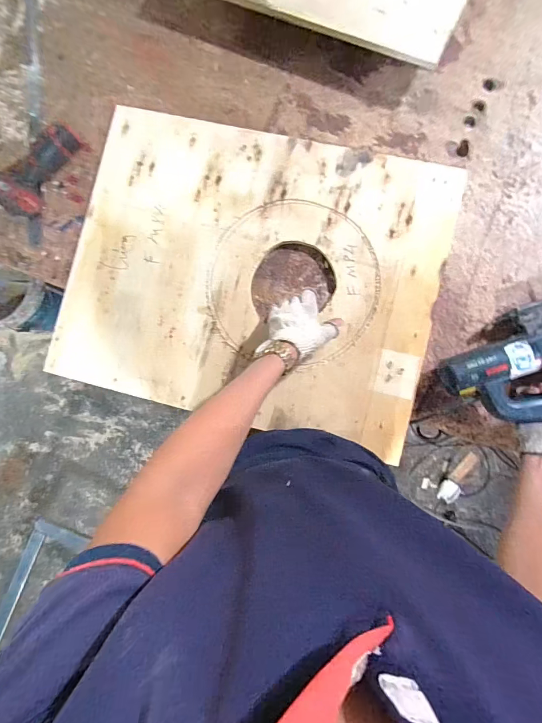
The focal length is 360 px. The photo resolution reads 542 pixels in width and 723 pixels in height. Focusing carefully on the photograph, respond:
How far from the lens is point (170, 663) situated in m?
0.18

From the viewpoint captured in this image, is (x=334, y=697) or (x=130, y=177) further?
(x=130, y=177)

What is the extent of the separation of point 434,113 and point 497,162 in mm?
143

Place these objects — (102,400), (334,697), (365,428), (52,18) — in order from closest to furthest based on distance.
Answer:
1. (334,697)
2. (365,428)
3. (52,18)
4. (102,400)

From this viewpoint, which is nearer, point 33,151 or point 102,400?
point 33,151

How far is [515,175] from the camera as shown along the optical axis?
0.63 meters

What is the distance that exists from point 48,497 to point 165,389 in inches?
43.54

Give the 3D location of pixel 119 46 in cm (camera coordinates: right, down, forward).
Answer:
(-29.4, -60.9, 69.4)

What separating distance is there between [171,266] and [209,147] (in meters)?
0.23

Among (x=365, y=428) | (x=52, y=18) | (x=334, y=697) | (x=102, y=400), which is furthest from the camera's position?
(x=102, y=400)

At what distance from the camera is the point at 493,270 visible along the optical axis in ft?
2.05

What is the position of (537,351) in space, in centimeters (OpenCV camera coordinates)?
(41.0, -1.5, 55.2)

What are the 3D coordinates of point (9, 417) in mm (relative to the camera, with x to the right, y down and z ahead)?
(-1062, 226, 1456)

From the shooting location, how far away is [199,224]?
656 mm

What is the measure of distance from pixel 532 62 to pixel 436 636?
34.70 inches

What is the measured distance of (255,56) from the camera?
67.2 cm

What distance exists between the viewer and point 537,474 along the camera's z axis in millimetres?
499

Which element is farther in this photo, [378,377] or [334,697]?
[378,377]

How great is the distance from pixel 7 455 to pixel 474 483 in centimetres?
175.5

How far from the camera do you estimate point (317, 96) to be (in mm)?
663

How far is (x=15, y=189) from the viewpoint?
640mm

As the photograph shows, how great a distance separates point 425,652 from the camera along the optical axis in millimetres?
188

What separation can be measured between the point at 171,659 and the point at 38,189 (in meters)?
0.80
